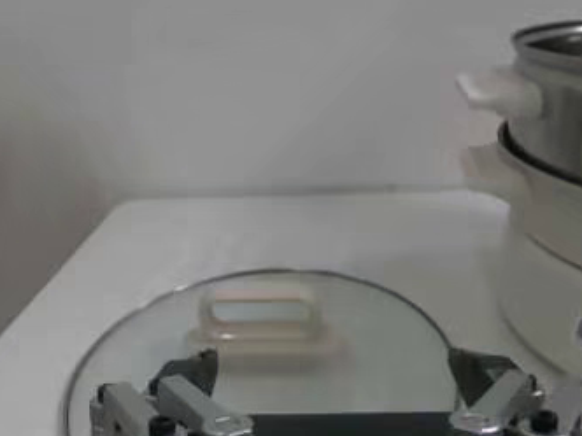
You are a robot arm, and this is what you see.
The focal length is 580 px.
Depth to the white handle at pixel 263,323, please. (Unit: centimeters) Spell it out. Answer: forty-one centimetres
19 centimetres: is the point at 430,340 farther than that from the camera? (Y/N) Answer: Y
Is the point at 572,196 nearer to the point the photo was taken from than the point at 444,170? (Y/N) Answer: Y
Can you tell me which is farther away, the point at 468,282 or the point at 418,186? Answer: the point at 418,186
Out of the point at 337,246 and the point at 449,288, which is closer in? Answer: the point at 449,288
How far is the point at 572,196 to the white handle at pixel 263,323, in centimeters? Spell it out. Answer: twenty-two centimetres
